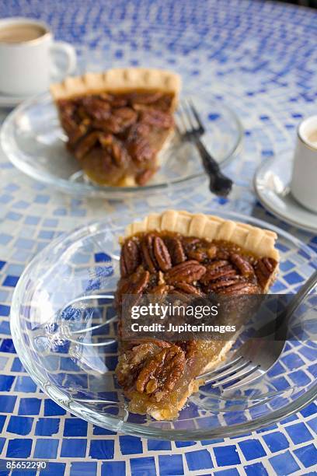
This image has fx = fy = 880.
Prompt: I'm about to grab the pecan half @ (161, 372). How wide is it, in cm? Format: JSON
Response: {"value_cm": 1.7}

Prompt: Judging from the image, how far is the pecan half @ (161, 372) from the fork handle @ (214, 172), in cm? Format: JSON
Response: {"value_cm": 17.7}

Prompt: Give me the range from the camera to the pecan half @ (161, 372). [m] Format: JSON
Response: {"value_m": 0.414}

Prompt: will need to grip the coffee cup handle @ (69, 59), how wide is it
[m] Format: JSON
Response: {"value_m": 0.018}

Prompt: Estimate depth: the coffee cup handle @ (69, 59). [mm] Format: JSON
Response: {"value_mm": 681}

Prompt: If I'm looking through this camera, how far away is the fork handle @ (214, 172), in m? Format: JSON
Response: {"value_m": 0.552}

